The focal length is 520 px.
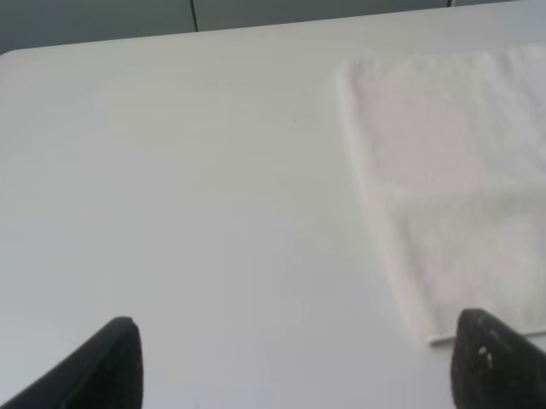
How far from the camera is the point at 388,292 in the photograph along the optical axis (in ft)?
1.359

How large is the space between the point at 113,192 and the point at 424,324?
0.297m

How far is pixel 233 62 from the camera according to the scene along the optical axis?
0.607 m

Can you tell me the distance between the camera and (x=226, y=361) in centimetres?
38.2

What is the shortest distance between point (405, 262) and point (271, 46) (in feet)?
1.071

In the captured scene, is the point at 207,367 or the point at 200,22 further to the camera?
the point at 200,22

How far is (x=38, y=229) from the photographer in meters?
0.461

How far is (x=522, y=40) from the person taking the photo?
620 millimetres

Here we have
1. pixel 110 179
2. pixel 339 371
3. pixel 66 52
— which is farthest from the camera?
pixel 66 52

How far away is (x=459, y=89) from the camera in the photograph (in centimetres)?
55.5

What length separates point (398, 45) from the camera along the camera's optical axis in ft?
2.032

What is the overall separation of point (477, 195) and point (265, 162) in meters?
0.196

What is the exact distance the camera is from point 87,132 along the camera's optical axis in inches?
21.14

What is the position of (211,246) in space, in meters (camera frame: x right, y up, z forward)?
(-0.052, -0.039, 0.446)

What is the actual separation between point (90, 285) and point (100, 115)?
0.208 m

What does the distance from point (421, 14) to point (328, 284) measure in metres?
0.411

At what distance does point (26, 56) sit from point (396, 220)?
0.473 metres

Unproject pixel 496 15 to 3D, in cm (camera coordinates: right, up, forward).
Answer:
(27.9, 23.2, 65.2)

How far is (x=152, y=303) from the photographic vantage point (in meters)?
0.412

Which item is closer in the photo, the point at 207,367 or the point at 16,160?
the point at 207,367

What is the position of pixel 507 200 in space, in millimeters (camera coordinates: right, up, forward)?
(207, 1, 461)

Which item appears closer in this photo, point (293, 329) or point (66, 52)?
point (293, 329)

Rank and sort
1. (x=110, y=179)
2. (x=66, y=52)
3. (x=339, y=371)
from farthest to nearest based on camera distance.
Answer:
(x=66, y=52) → (x=110, y=179) → (x=339, y=371)
